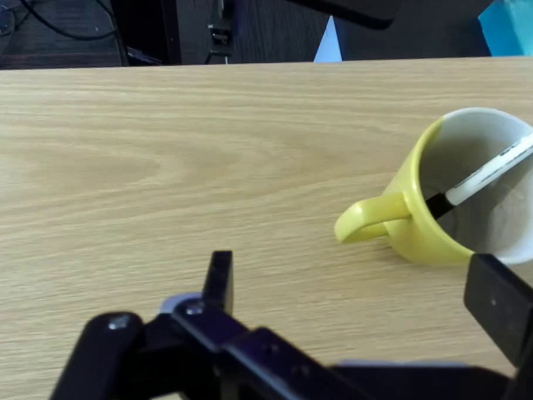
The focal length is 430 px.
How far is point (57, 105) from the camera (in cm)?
34.4
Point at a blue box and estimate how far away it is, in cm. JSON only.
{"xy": [529, 27], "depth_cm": 63.9}
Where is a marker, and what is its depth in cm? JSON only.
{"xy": [440, 204], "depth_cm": 31.2}
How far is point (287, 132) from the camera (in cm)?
36.5
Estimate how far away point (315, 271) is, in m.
0.339
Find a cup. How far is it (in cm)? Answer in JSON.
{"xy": [509, 222], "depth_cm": 30.1}
